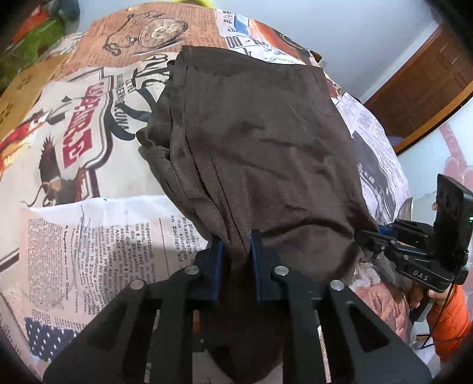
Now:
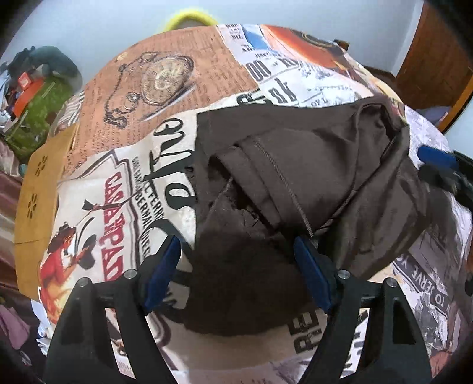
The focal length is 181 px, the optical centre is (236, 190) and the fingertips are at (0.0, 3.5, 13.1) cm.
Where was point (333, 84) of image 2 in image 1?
[285, 59]
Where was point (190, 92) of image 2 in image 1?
[178, 43]
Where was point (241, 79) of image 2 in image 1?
[219, 44]
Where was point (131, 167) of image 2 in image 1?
[115, 79]
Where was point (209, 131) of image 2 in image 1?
[189, 53]
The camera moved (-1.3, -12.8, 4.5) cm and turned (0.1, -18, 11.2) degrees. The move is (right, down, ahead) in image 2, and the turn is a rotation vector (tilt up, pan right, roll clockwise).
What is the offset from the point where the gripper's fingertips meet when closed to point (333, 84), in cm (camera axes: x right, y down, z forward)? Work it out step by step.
Same point in image 1: (285, 59)
Lens distortion: too large to triangulate
Estimated depth ≈ 19.6 cm
Right of the camera ≈ 13.6 cm
Down from the camera ≈ -14.8 cm
Offset = (right, down, depth) - fingertips = (13.6, -14.8, 19.6) - (0.0, 3.5, 13.1) = (13.6, -18.3, 6.5) cm
Between the fingers? no
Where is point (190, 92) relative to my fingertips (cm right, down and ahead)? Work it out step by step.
Same point in image 1: (178, 43)
Lens distortion: too large to triangulate
Estimated depth ≈ 26.9 cm
Right of the camera ≈ -7.9 cm
Down from the camera ≈ -16.8 cm
Offset = (right, down, depth) - fingertips = (-7.9, -16.8, 26.9) - (0.0, 3.5, 13.1) = (-7.9, -20.3, 13.8) cm
Between the fingers? no
